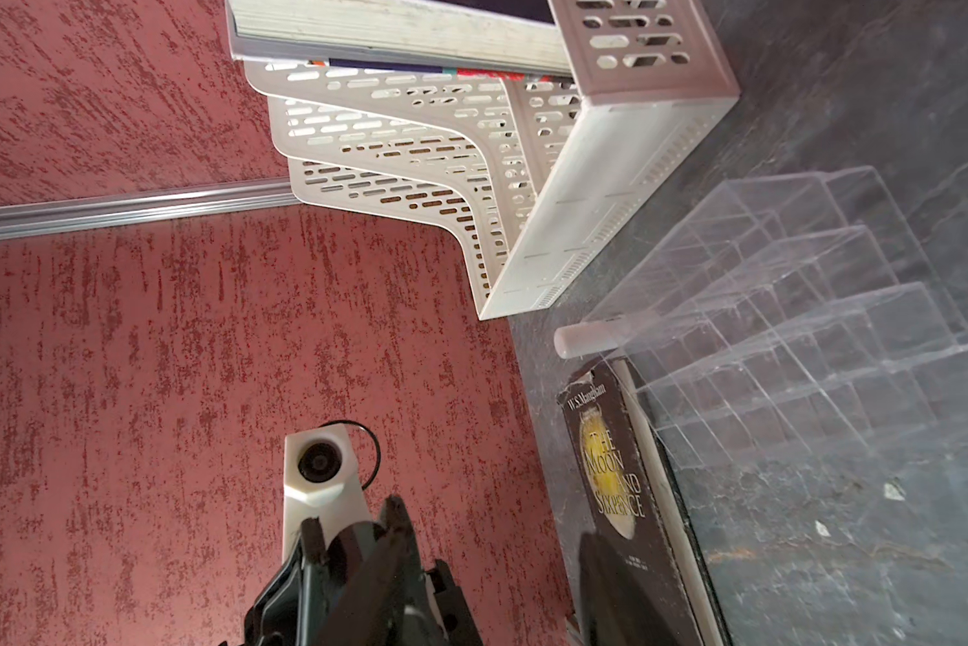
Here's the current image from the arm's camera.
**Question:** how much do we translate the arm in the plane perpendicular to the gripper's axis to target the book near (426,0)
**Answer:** left 32 mm, then up 122 mm

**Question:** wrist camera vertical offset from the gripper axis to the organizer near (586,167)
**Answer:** up 46 mm

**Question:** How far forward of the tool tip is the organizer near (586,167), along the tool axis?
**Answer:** 198 mm

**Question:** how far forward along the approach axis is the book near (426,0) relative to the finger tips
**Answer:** 199 mm

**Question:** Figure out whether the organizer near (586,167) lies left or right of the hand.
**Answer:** right

